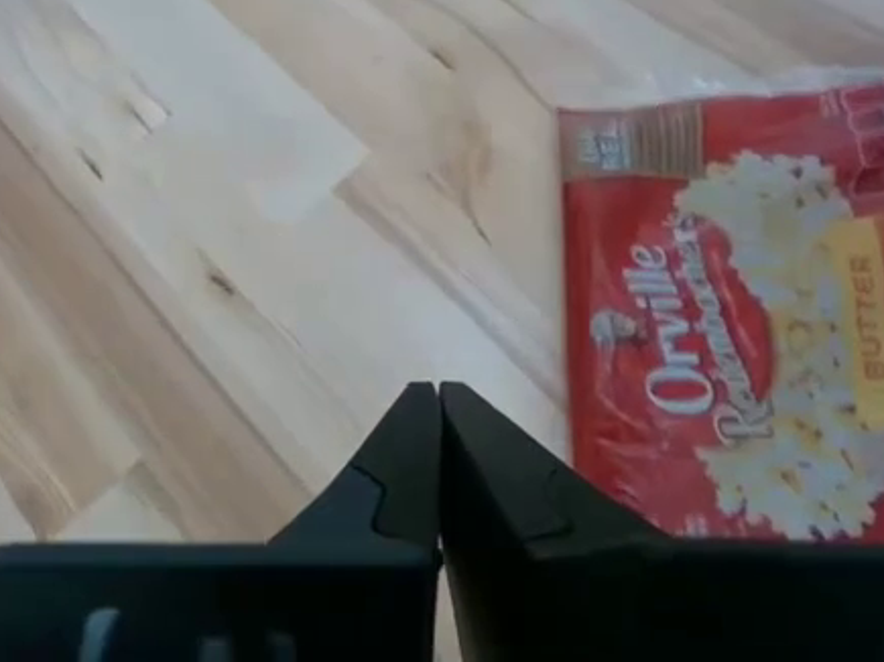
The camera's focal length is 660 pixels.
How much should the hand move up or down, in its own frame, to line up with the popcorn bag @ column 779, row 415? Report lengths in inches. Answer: Down 1.5 inches
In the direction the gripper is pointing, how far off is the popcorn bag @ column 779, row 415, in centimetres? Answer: 6.3 centimetres
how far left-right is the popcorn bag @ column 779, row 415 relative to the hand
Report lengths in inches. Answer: Right 4.1 inches
